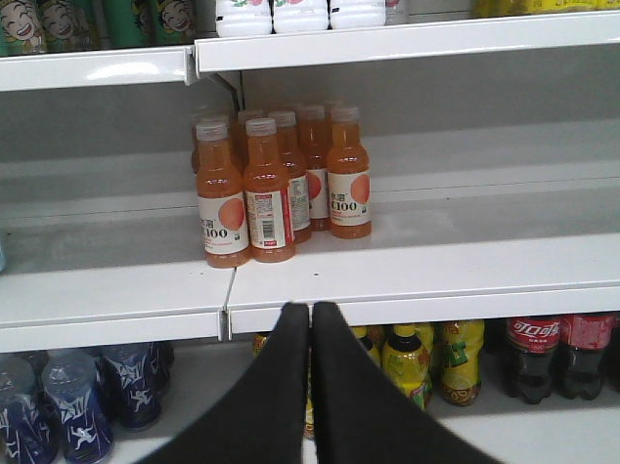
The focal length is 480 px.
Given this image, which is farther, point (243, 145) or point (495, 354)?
point (495, 354)

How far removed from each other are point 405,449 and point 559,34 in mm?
504

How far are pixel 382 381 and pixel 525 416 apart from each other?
2.704 feet

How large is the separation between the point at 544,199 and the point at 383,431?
883mm

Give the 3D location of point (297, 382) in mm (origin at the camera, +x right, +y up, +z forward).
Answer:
(-2, -25, 82)

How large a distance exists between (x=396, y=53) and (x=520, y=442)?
60.8cm

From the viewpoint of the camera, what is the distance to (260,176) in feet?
2.11

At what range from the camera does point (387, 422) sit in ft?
0.23

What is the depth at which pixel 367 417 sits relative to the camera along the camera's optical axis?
7.1cm

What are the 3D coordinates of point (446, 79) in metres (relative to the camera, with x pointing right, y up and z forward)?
(0.231, 0.259, 0.819)

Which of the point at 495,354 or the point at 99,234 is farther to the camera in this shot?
the point at 495,354

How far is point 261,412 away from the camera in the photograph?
0.07m

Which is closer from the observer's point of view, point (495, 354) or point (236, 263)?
point (236, 263)

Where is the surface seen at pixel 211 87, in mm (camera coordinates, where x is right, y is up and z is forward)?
(-168, 247, 820)

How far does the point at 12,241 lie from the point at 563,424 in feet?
3.09

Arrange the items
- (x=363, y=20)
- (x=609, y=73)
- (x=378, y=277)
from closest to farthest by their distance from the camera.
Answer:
1. (x=363, y=20)
2. (x=378, y=277)
3. (x=609, y=73)

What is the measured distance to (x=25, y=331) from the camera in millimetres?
573

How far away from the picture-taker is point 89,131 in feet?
2.75

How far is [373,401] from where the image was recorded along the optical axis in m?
0.08

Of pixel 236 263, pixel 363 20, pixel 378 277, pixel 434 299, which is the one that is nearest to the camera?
pixel 363 20

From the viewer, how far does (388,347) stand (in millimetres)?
701

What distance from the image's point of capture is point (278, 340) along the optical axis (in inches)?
3.77

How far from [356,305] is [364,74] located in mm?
428
